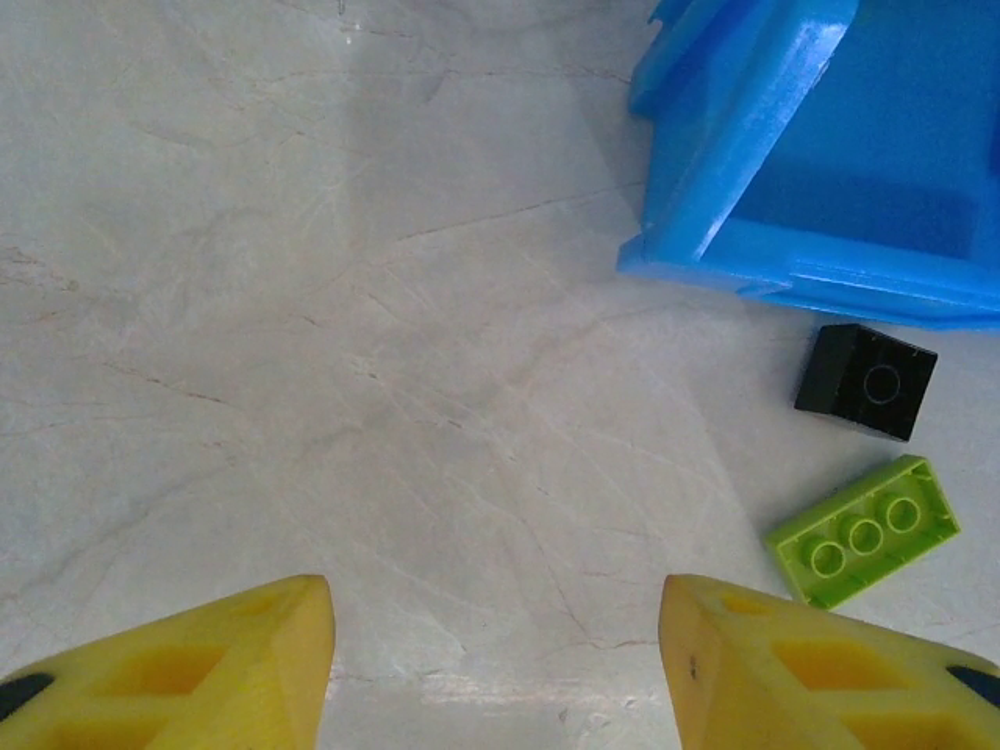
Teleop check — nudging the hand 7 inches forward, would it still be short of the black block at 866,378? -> No
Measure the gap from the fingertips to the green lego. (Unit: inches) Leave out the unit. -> 7.4
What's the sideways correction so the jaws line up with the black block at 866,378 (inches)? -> right 4.9
